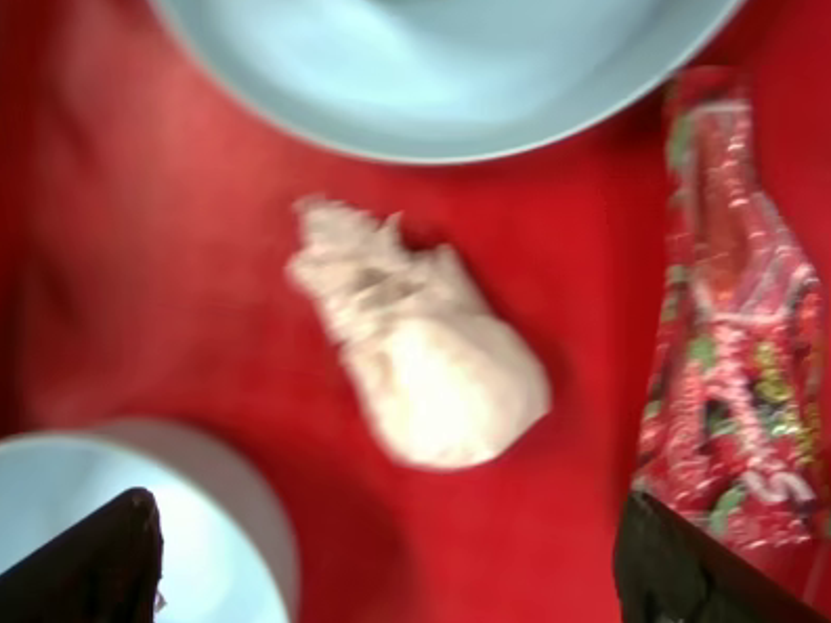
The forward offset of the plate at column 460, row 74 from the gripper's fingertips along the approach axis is 5 inches.
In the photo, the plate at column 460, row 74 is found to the right of the gripper.
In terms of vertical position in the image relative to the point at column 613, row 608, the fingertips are further up.
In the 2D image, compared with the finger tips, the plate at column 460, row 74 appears higher.
